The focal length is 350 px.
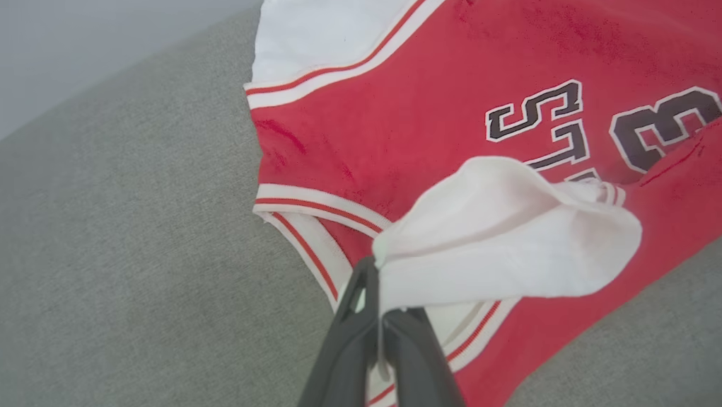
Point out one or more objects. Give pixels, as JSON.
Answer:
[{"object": "white sleeve", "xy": [508, 245]}]

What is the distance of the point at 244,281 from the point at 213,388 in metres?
0.063

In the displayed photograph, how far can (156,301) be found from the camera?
0.213 meters

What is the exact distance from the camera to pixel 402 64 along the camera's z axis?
239 millimetres

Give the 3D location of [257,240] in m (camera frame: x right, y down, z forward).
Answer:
(-0.064, 0.023, 0.216)

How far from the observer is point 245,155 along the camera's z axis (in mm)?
238

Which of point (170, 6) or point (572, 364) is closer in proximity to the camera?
point (572, 364)

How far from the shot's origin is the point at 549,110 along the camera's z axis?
21.8 centimetres

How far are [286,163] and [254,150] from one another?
3.2cm

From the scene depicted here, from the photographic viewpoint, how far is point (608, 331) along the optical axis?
0.590 feet

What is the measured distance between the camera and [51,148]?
0.886ft

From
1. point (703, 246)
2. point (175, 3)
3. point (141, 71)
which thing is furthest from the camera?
point (175, 3)

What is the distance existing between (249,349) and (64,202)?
0.568ft

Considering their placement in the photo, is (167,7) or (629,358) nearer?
(629,358)

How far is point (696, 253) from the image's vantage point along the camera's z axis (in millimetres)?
186

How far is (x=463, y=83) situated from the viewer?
230mm

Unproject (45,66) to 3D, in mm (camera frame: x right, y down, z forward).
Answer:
(-389, -169, 450)

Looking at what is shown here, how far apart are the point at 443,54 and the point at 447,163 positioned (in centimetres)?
7.8
